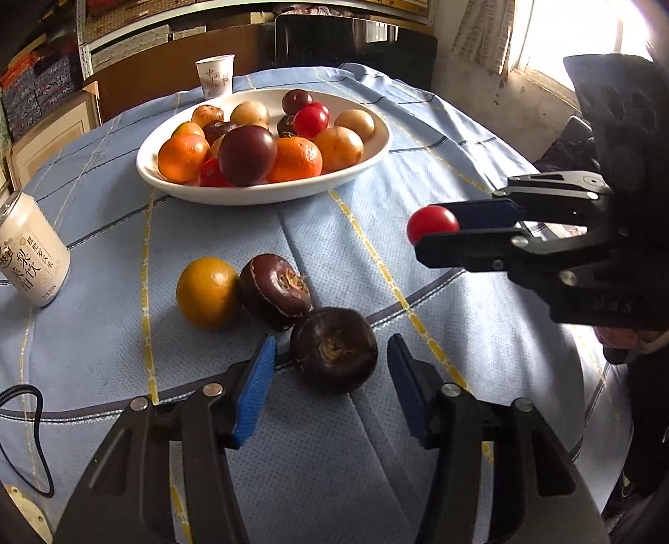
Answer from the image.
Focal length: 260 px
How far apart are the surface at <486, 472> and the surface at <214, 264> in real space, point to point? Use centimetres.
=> 17.9 centimetres.
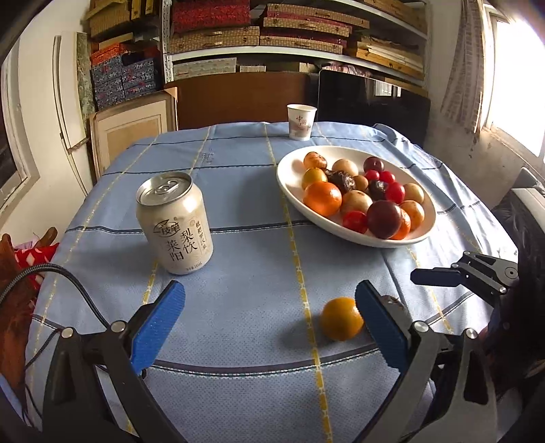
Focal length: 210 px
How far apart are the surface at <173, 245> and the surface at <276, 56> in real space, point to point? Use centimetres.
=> 139.1 centimetres.
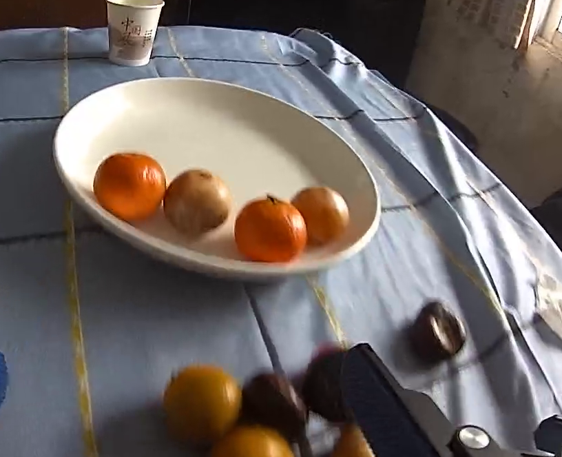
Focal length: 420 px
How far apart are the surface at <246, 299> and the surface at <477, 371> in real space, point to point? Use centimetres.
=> 18.2 centimetres.
